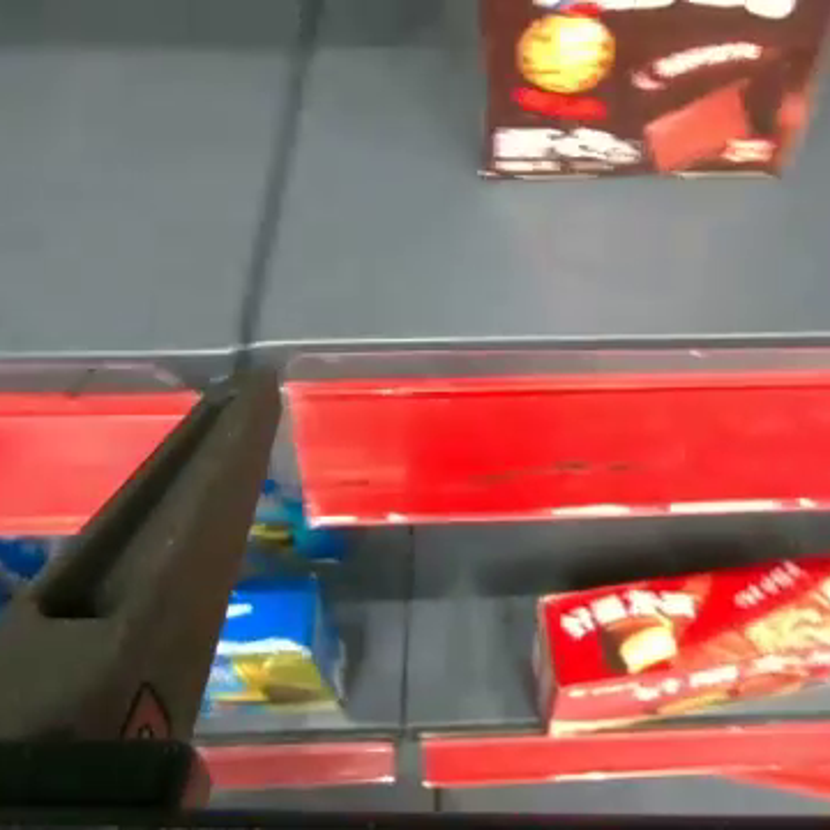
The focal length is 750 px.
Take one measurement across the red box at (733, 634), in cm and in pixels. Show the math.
Real size ~ 8.0 cm
Edges: (724, 573), (743, 694)
Apparent size = sqrt((743 - 724)**2 + (694 - 573)**2) = 122 px
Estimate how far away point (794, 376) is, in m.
0.181
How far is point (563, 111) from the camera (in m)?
0.199
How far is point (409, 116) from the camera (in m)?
0.231
